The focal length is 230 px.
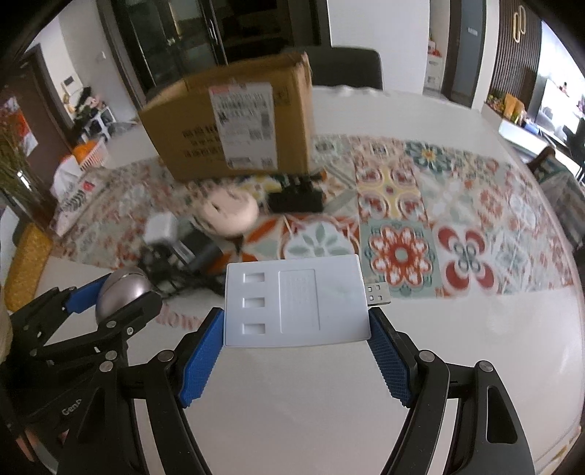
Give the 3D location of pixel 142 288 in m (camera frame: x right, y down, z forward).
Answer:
(-0.111, 0.027, 0.135)

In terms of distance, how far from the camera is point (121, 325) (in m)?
0.097

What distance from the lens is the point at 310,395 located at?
6.76 inches

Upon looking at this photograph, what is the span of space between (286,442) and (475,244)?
1.011 ft

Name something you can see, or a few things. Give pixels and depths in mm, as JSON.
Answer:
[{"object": "white hub", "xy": [296, 301], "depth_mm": 113}]

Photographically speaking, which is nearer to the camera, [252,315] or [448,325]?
[252,315]

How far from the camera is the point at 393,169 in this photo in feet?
0.991

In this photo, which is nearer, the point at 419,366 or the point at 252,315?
the point at 419,366

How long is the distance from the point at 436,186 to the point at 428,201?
40 mm

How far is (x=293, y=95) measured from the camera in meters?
0.203

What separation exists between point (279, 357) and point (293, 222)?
155 mm

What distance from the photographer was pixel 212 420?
0.164 m

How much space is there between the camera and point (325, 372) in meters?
0.181

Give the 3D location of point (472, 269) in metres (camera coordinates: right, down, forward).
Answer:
(0.209, 0.022, 0.207)

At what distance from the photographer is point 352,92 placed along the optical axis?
48.2cm

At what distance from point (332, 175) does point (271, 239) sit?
131 millimetres

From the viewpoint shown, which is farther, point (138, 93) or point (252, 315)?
point (138, 93)

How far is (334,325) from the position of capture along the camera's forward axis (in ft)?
0.349
